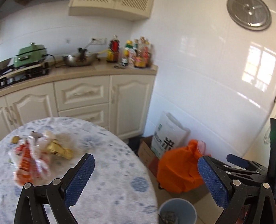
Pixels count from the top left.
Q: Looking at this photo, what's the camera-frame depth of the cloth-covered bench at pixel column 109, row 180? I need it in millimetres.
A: Around 239 mm.
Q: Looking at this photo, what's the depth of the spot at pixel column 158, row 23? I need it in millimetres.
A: Around 905 mm.
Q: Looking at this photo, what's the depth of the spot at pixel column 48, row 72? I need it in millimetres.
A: Around 707 mm.
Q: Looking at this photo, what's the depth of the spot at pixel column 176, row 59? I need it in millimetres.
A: Around 845 mm.
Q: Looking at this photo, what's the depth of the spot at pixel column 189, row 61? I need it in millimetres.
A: Around 757 mm.
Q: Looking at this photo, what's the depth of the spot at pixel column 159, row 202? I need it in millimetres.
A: Around 770 mm.
